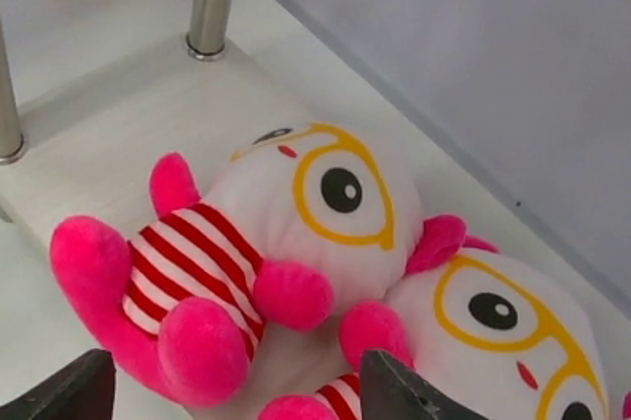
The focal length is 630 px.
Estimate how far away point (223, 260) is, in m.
0.270
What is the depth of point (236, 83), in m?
0.425
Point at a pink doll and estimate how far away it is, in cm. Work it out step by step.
Location: (306, 225)
Endpoints: (98, 340), (396, 149)
Size in pixels = √((396 − 98)² + (340 − 149)²) = 354 px
Real size ≈ 16.8 cm
Depth = focal length × real size / size in pixels = 630 × 16.8 / 354 = 29.9 cm
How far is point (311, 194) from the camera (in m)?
0.275
